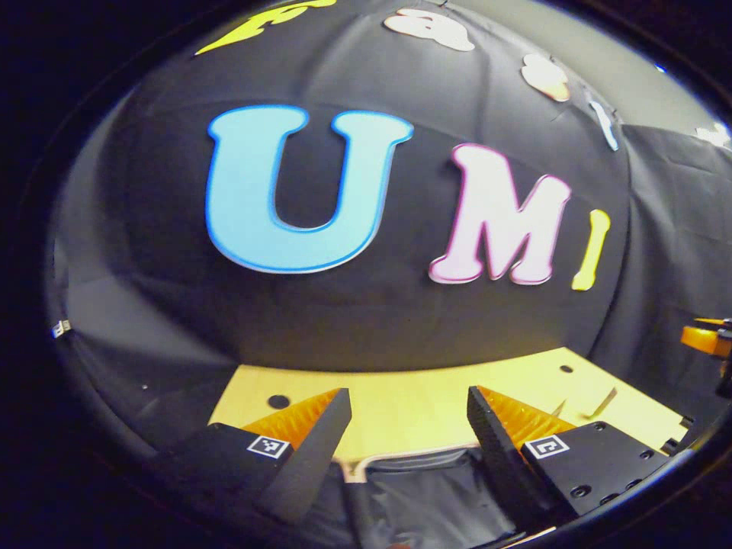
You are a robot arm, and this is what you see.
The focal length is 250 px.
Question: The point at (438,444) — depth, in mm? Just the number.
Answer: 339

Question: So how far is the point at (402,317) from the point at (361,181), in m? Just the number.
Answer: 0.309

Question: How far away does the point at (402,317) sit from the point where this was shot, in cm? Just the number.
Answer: 49.2

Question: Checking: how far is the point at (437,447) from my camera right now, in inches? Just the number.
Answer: 11.4

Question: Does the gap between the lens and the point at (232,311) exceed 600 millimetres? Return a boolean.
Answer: false

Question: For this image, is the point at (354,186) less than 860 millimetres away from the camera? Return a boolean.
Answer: true

